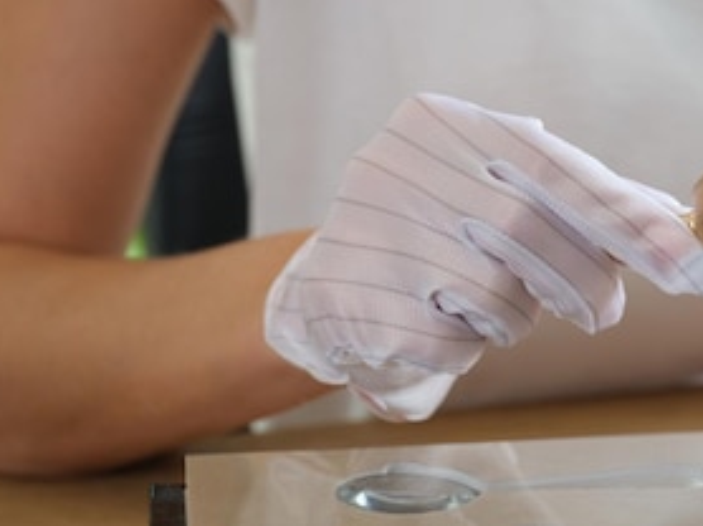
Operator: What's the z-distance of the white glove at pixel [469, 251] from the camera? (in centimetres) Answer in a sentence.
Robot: Seen from the camera, the white glove at pixel [469, 251] lies at a depth of 101.6 cm.
